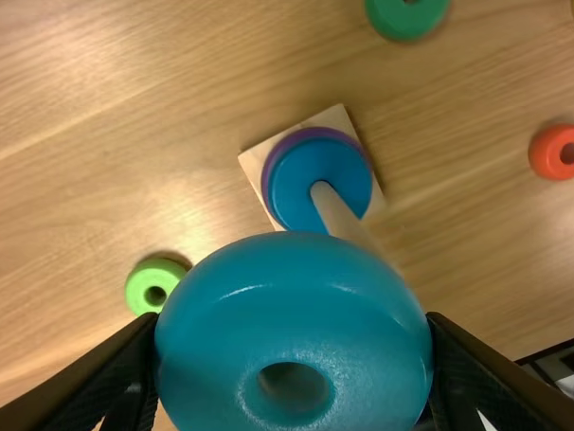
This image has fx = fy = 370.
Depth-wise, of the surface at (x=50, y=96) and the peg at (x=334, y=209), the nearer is the peg at (x=334, y=209).
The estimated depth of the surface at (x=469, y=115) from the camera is 11.2 in.
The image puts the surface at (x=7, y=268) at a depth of 11.7 in.
